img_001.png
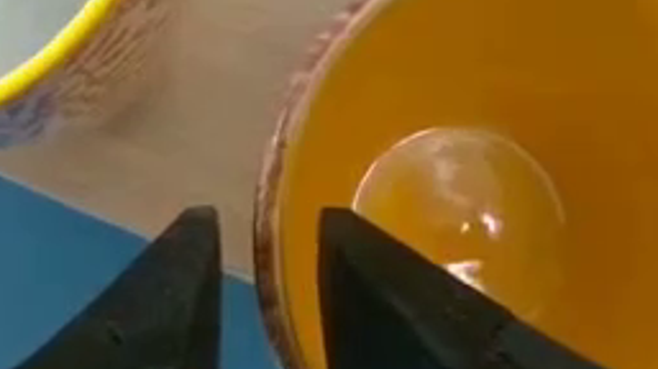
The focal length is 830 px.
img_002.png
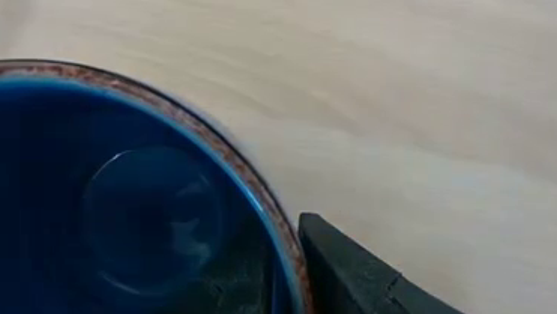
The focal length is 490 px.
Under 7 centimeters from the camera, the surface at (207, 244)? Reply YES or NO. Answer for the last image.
NO.
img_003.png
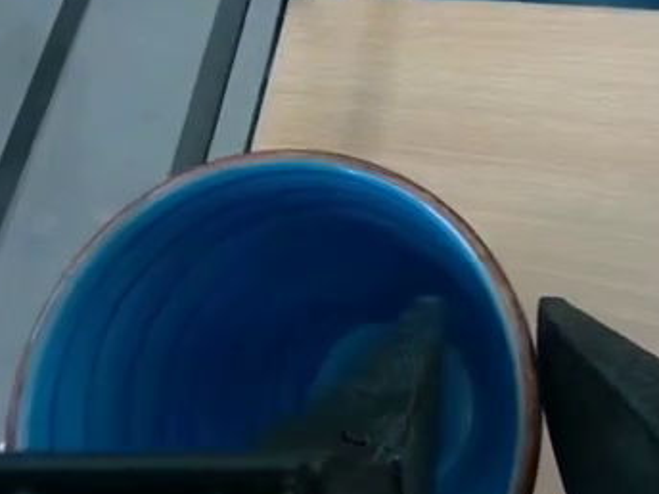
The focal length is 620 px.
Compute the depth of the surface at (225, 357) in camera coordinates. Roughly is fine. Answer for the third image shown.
13 centimeters.
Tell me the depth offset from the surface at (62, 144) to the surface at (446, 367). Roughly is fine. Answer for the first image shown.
-13 centimeters.
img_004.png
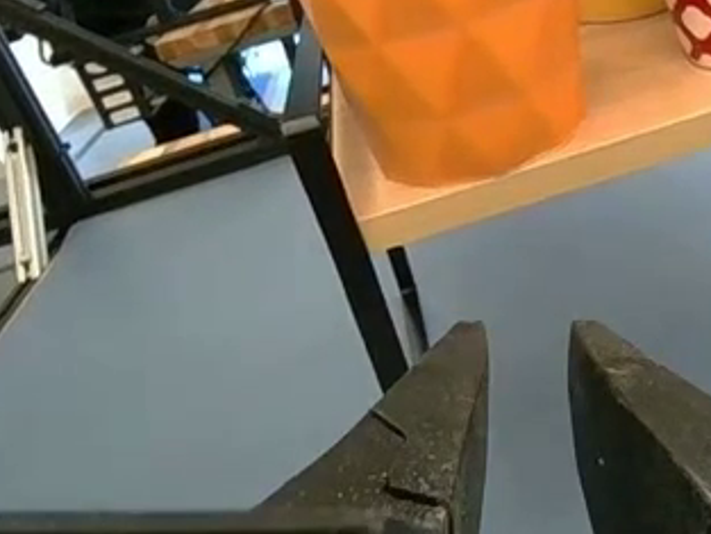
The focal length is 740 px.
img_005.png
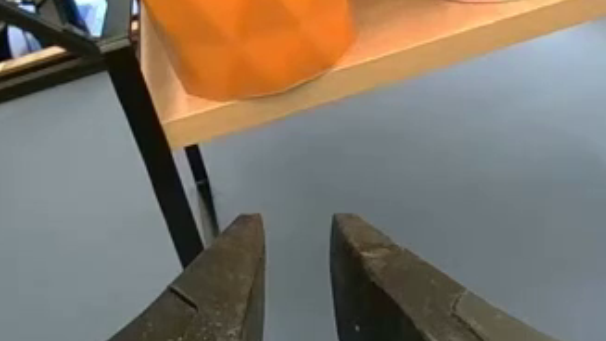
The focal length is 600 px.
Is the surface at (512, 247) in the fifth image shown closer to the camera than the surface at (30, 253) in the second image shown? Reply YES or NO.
NO.
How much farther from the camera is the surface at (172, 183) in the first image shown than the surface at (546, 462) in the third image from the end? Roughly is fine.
3 centimeters.
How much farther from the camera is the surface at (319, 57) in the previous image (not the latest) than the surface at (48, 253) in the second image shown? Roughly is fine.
10 centimeters.
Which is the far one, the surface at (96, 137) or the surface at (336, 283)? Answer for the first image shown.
The surface at (96, 137).
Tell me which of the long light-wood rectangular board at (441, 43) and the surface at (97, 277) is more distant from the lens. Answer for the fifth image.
The surface at (97, 277).
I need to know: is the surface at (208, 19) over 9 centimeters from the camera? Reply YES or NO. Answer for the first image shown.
YES.
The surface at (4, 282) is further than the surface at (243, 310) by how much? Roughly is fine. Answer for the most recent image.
30 centimeters.
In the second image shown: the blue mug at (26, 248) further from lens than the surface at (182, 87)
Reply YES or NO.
NO.
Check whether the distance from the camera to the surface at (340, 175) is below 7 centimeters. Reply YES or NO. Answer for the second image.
NO.
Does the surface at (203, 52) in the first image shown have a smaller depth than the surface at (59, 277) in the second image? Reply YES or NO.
NO.
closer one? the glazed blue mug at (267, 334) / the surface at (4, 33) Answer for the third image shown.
The glazed blue mug at (267, 334).
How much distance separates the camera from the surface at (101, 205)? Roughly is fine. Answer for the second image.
14 centimeters.
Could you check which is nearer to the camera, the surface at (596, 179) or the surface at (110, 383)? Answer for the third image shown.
The surface at (110, 383).
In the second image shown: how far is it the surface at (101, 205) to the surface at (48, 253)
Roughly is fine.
2 centimeters.
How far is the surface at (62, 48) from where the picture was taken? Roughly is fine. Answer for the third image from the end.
161 centimeters.
